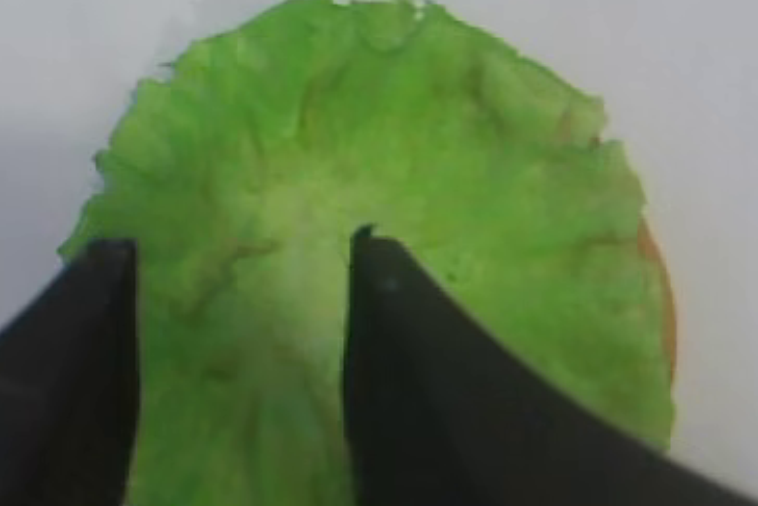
required lateral move for the green frilly lettuce: right
the green frilly lettuce along-axis offset from the fingertips: 8.1 cm
